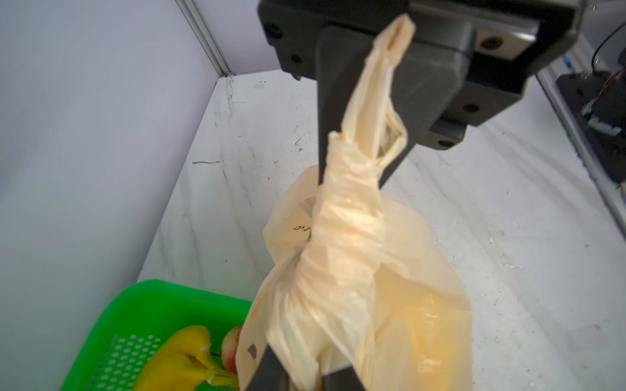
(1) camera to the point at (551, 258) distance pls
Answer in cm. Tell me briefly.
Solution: Somewhere near 27.8 cm.
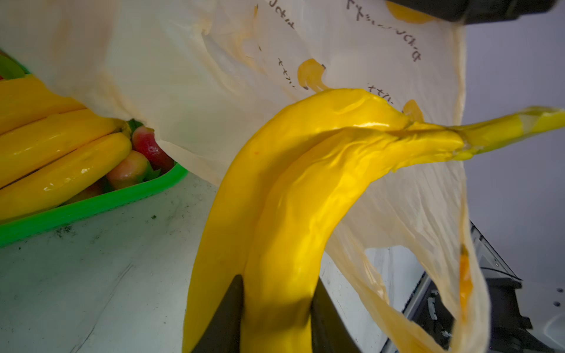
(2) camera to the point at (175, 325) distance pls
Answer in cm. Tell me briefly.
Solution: Somewhere near 25.3 cm.
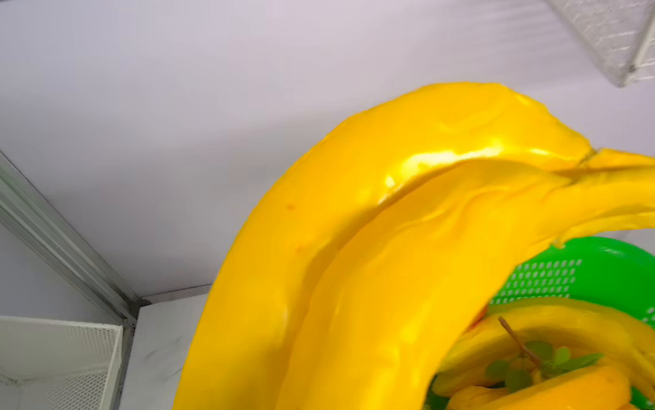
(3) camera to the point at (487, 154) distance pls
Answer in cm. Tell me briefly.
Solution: Somewhere near 9.7 cm.
